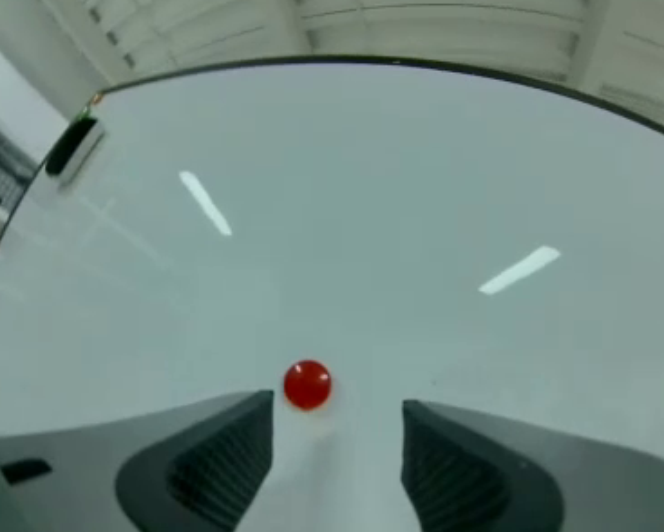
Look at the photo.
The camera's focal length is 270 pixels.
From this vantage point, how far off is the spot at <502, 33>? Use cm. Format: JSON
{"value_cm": 95.6}

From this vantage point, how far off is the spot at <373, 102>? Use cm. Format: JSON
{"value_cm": 25.8}

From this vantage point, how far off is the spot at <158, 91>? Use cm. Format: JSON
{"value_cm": 36.1}

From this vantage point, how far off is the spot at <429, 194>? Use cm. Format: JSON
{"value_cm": 20.5}

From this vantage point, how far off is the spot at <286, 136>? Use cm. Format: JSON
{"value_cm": 25.6}

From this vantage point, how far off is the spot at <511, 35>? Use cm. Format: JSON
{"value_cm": 94.6}

